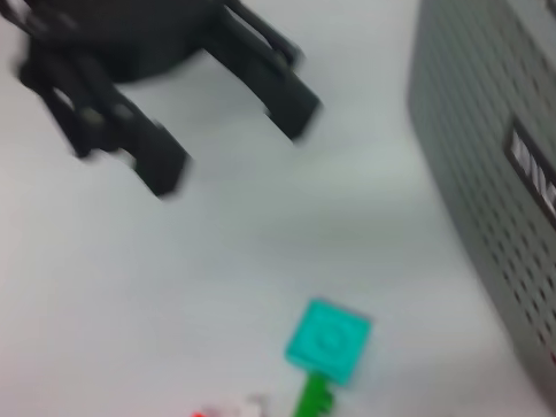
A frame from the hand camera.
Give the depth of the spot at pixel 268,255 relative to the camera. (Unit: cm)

36.0 centimetres.

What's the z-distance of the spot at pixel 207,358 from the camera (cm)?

32.8 centimetres.

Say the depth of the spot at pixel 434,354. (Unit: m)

0.324 metres.

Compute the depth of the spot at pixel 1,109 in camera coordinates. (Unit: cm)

43.5 centimetres.

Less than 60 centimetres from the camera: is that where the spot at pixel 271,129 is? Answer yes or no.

Yes.

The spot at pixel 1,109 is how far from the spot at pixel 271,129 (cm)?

17.2 centimetres.

